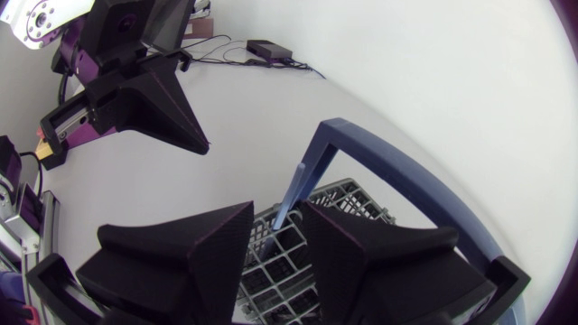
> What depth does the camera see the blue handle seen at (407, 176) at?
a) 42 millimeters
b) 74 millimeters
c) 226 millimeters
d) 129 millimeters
b) 74 millimeters
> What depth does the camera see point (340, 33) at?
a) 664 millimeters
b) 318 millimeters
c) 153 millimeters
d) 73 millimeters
a) 664 millimeters
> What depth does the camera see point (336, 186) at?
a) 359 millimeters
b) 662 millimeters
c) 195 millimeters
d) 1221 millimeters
c) 195 millimeters
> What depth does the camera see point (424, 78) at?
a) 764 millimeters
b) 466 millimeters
b) 466 millimeters
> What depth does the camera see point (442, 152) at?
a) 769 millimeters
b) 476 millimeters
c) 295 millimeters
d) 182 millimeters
b) 476 millimeters
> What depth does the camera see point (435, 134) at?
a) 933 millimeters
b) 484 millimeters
b) 484 millimeters
